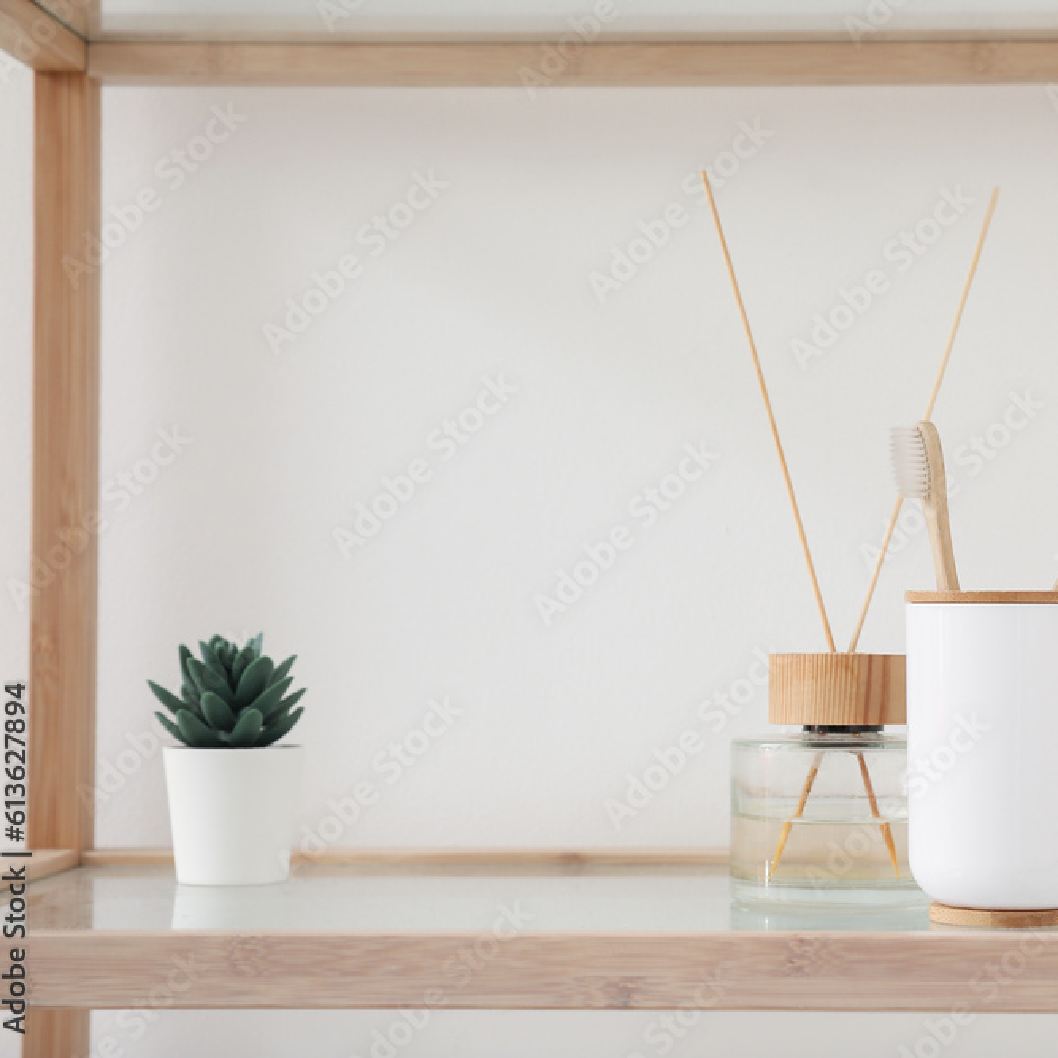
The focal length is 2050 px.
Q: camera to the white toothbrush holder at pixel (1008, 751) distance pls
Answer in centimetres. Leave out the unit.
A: 69.3
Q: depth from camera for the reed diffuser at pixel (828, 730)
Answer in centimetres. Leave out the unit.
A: 77.5
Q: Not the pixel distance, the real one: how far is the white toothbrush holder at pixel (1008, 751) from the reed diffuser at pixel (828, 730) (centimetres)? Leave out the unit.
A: 10.0
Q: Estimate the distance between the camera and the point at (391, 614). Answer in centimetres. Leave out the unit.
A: 90.9
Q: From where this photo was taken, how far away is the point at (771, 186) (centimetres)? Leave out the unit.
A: 91.1
